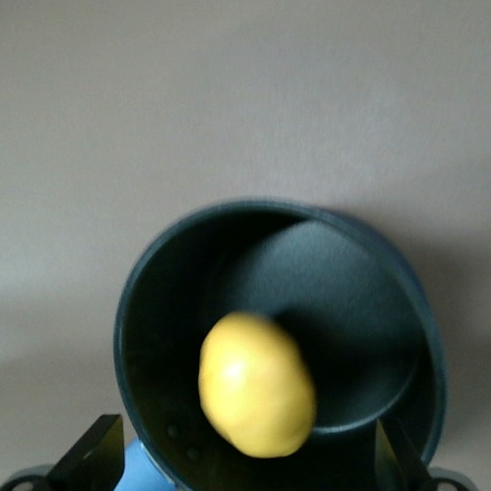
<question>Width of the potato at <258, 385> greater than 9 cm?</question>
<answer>nope</answer>
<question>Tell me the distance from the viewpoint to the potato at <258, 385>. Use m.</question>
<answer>about 0.236 m</answer>
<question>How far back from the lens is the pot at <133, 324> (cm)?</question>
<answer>about 25.5 cm</answer>
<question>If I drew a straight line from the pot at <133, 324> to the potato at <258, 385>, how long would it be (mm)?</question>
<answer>about 83 mm</answer>
